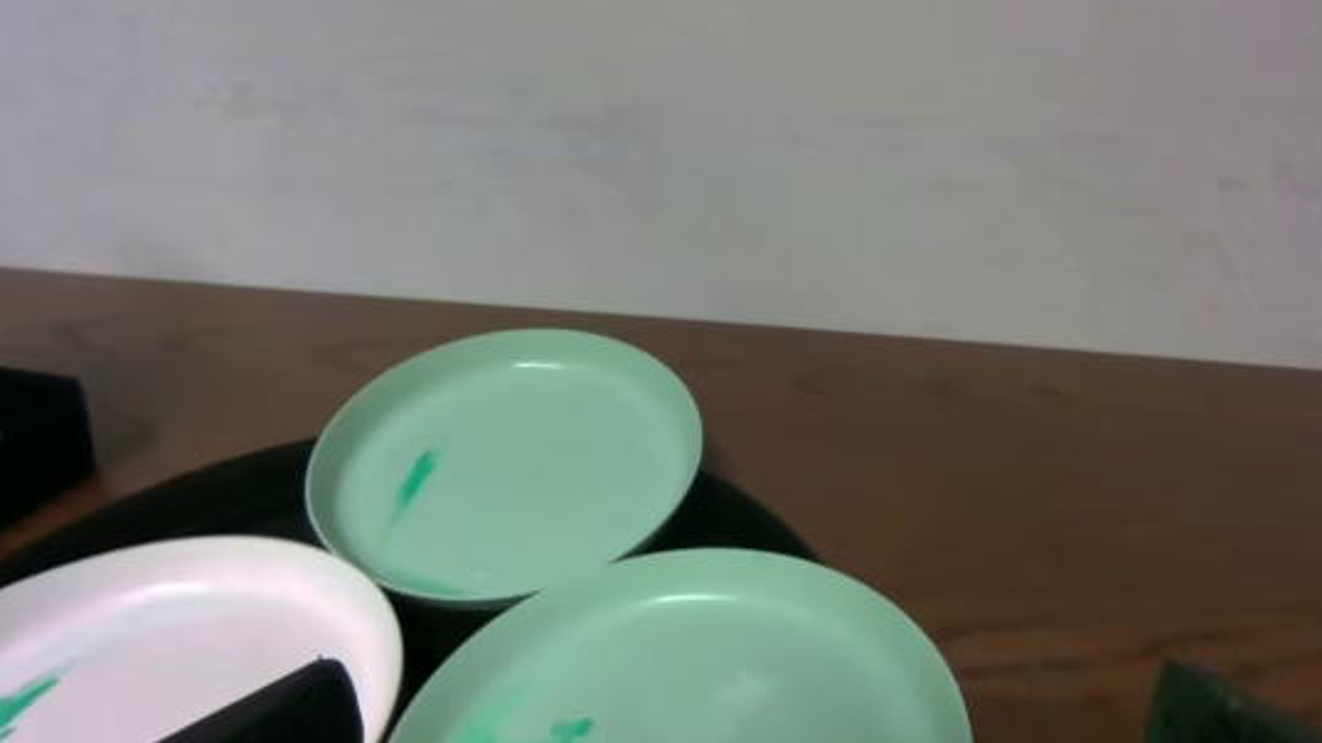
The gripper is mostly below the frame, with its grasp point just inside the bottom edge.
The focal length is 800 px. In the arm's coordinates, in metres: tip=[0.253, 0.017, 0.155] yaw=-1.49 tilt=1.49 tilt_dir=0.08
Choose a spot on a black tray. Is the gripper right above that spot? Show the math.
Black tray: at (235, 498)
Spot straight below the gripper: below the picture
Error right in the picture ~ -0.240 m
Error up in the picture ~ 0.250 m
Picture right, in the arm's axes = (cos(yaw), sin(yaw)) = (cos(-1.49), sin(-1.49)) = (0.081, -0.997)
Picture up, in the arm's axes = (-sin(yaw), cos(yaw)) = (0.997, 0.081)
Move = error right * picture right + error up * picture up = -0.240 * (0.081, -0.997) + 0.250 * (0.997, 0.081) = (0.230, 0.260) m
Goal = tip + move = (0.253, 0.017) + (0.230, 0.260) = (0.483, 0.277) m
Distance to move = sqrt(0.230**2 + 0.260**2) = 0.347 m
Lined up (within 0.02 m)? 0.347 >= 0.02, so no
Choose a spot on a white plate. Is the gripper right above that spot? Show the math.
White plate: at (114, 648)
Spot straight below the gripper: below the picture
Error right in the picture ~ -0.237 m
Error up in the picture ~ 0.158 m
Picture right, in the arm's axes = (cos(yaw), sin(yaw)) = (cos(-1.49), sin(-1.49)) = (0.081, -0.997)
Picture up, in the arm's axes = (-sin(yaw), cos(yaw)) = (0.997, 0.081)
Move = error right * picture right + error up * picture up = -0.237 * (0.081, -0.997) + 0.158 * (0.997, 0.081) = (0.138, 0.249) m
Goal = tip + move = (0.253, 0.017) + (0.138, 0.249) = (0.391, 0.266) m
Distance to move = sqrt(0.138**2 + 0.249**2) = 0.285 m
Lined up (within 0.02 m)? 0.285 >= 0.02, so no
